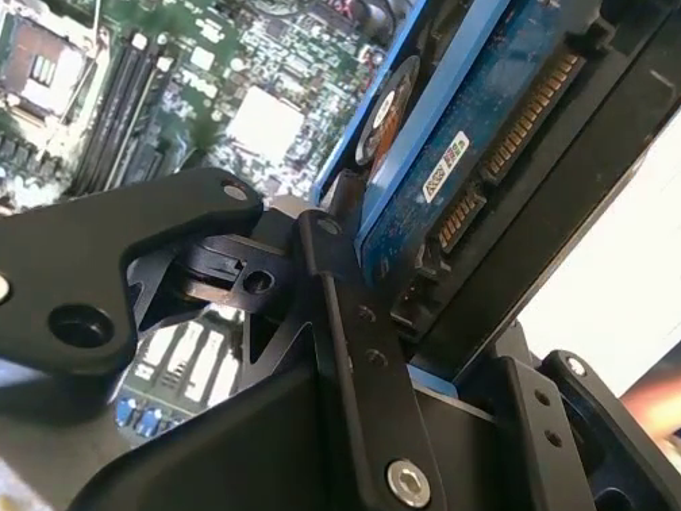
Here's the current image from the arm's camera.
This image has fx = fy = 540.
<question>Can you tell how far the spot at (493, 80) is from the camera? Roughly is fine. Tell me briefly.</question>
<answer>Roughly 10 cm from the viewpoint.</answer>
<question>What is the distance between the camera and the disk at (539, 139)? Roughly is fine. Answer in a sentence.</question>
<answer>The disk at (539, 139) sits about 9 cm away.</answer>
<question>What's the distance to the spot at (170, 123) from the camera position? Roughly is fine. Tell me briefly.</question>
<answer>42 cm.</answer>
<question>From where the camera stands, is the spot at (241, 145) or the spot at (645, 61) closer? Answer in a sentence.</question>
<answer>The spot at (645, 61) is the nearer one.</answer>
